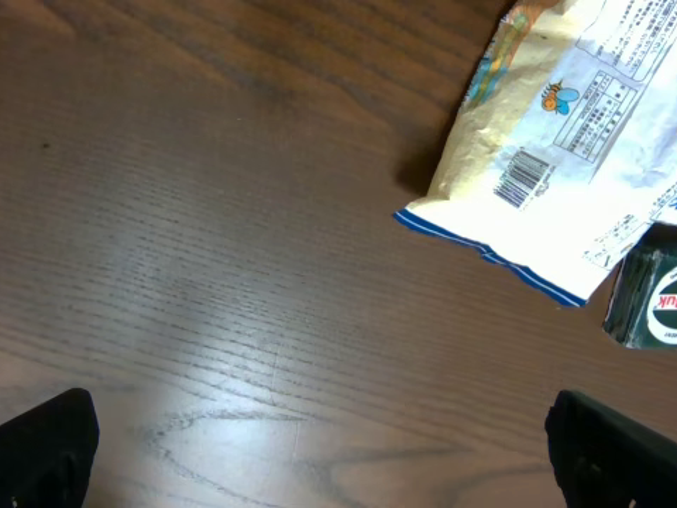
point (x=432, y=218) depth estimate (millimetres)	225
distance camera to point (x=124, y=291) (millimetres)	250
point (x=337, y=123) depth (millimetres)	238
